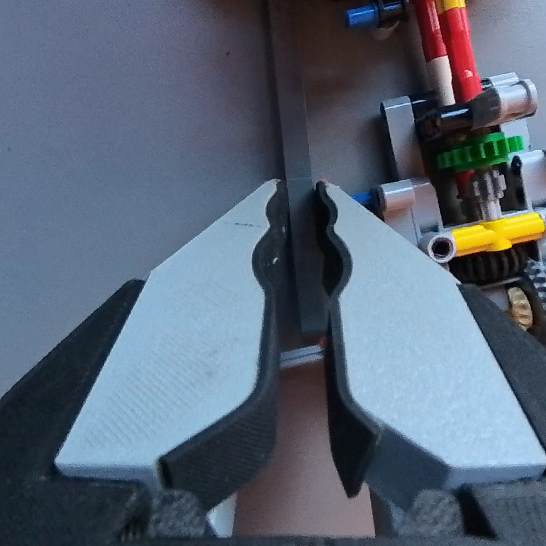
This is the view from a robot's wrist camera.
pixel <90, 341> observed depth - 8 cm.
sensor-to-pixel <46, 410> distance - 7 cm.
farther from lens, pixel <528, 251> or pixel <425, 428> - Pixel <528, 251>.
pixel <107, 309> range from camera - 9 cm.
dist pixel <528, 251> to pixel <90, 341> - 11 cm.
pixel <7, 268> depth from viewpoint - 16 cm.
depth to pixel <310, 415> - 16 cm.
